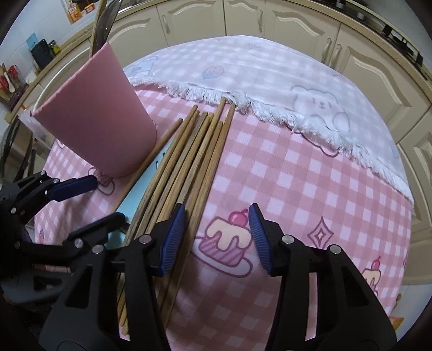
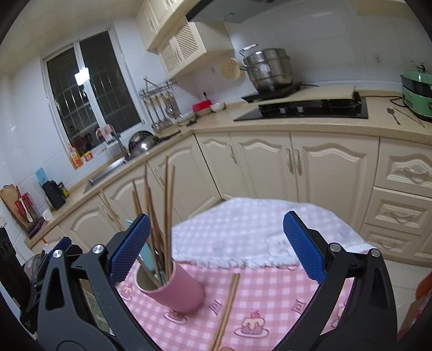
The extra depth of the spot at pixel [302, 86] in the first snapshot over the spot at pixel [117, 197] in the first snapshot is 3.5 cm.
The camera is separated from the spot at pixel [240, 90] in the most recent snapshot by 146.0 cm.
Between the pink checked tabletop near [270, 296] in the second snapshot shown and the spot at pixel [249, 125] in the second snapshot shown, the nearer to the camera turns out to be the pink checked tabletop near [270, 296] in the second snapshot shown.
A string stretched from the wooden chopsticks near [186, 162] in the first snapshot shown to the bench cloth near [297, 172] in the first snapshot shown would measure 9.9 cm.
